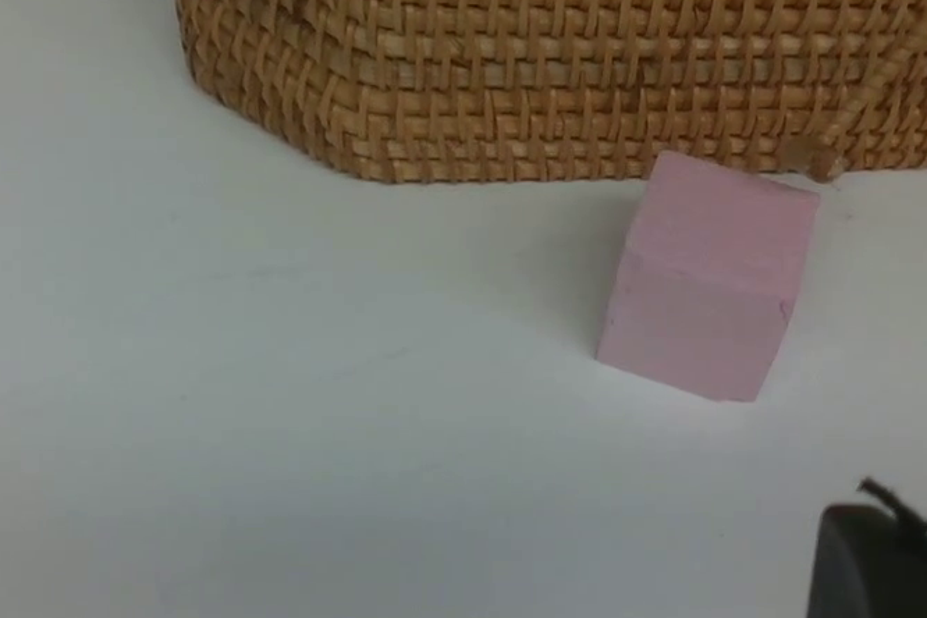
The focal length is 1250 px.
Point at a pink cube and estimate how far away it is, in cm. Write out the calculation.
Pixel: (700, 306)
Opposite edges: (676, 385), (740, 172)
Apparent size = √((740 − 676)² + (385 − 172)²) = 222 px
Actual size ≈ 4.7 cm
Depth = focal length × actual size / apparent size = 1250 × 4.7 / 222 = 26.5 cm
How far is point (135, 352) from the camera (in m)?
0.260
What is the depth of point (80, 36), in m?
0.332
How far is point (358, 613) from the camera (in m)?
0.224
